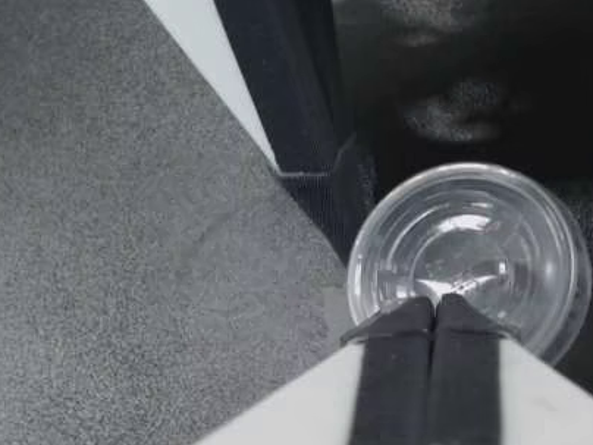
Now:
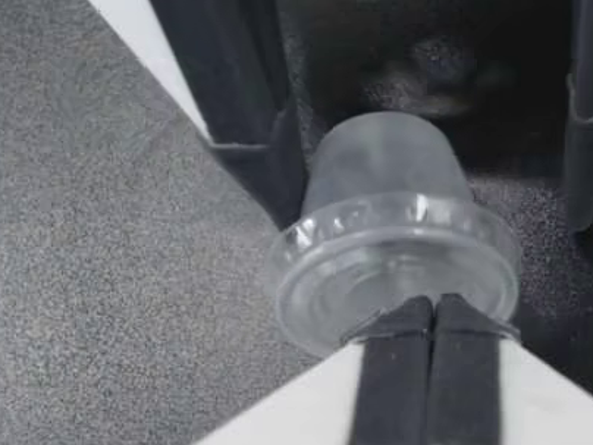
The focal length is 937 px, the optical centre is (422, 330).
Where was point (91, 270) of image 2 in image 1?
[141, 355]
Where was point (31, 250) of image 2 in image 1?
[84, 335]
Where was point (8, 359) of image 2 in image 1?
[60, 437]
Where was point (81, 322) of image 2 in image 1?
[130, 404]
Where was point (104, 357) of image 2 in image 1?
[152, 438]
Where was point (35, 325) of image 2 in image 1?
[87, 406]
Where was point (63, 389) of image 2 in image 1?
out of view
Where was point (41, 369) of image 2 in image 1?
out of view
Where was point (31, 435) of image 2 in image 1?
out of view
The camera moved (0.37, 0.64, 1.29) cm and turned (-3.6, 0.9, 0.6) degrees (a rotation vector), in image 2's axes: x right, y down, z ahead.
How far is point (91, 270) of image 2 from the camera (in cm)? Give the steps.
Match in image 1: (141, 355)
Lens distortion: small
With the camera's turn undone = (141, 355) rotated by (3.6, -0.9, -0.6) degrees = (125, 299)
Shift in x = 125 − 91 = 34 px
Pixels from centre = 125 − 422 = -297 px
Depth = (focal length × move right − pixels from centre × move ahead) / shift = (937 × 0.37 − (-297) × 1.29) / 34 = (346.69 − (-383.13)) / 34 = 729.82 / 34 = 21.5 cm
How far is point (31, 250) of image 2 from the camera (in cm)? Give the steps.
Match in image 1: (84, 335)
Lens distortion: small
With the camera's turn undone = (84, 335) rotated by (3.6, -0.9, -0.6) degrees = (66, 280)
Shift in x = 66 − 31 = 35 px
Pixels from centre = 66 − 422 = -356 px
Depth = (focal length × move right − pixels from centre × move ahead) / shift = (937 × 0.37 − (-356) × 1.29) / 35 = (346.69 − (-459.24)) / 35 = 805.93 / 35 = 23.0 cm
